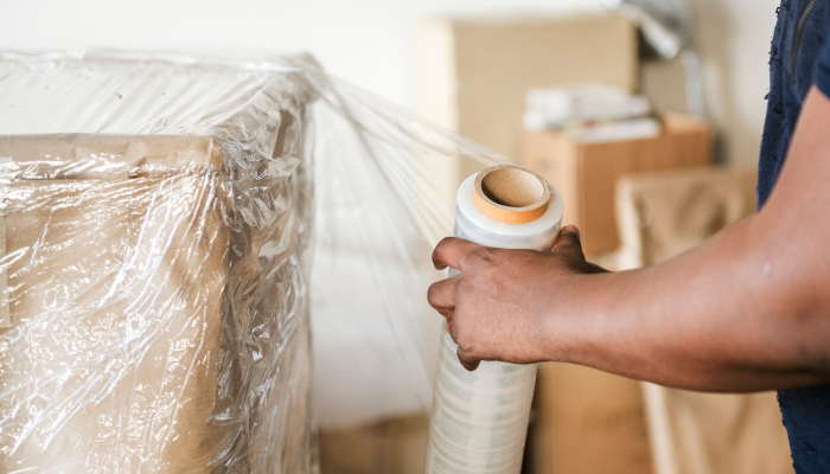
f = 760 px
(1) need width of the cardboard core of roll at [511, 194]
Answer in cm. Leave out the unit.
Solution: 5.8
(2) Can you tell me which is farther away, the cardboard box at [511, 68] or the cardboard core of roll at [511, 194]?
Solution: cardboard box
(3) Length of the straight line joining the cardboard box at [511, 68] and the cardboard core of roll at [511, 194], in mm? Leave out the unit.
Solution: 1063
